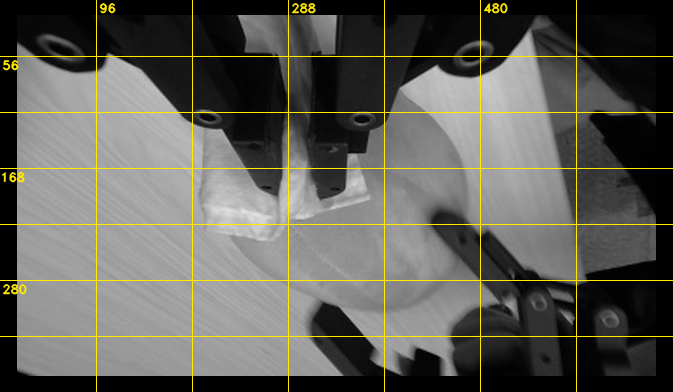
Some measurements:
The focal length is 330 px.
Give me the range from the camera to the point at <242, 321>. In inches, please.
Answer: 13.4 inches
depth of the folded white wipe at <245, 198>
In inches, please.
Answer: 4.1 inches
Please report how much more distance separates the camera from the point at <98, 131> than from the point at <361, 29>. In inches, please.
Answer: 6.3 inches
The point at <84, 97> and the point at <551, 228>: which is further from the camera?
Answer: the point at <551, 228>
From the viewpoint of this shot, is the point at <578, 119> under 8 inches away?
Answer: nope
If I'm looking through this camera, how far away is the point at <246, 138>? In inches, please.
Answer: 2.8 inches
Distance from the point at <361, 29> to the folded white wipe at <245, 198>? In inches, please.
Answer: 2.8 inches
